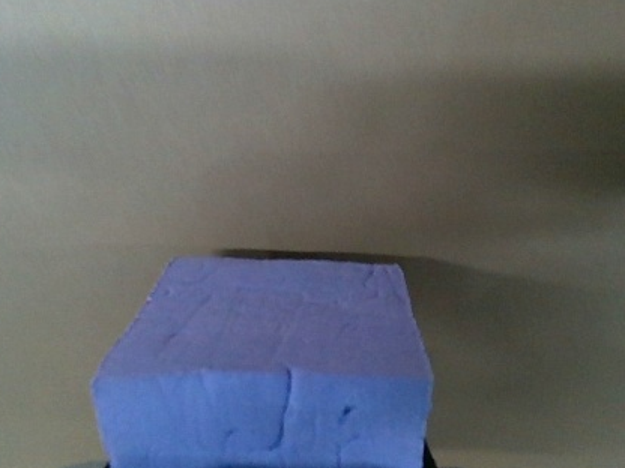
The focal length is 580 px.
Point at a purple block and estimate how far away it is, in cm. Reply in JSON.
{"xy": [262, 395], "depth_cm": 10.2}
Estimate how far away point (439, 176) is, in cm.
15.6
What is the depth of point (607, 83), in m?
0.144
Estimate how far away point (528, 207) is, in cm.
15.8
